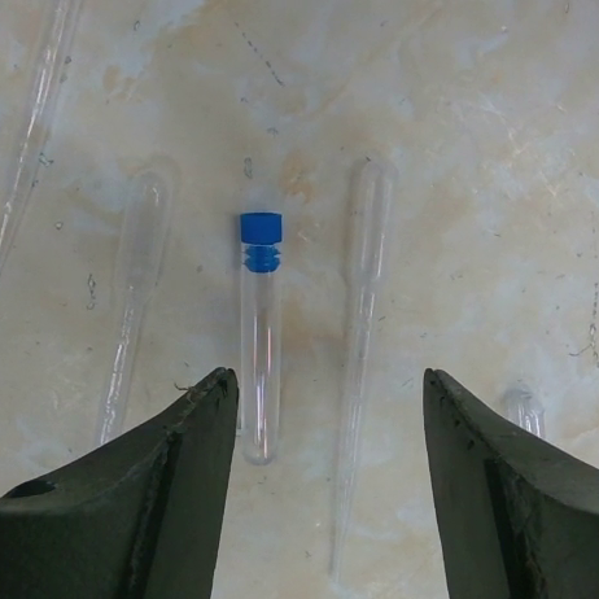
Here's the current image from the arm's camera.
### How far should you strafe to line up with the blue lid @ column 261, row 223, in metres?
left 0.020m

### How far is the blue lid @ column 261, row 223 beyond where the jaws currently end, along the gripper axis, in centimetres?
4.7cm

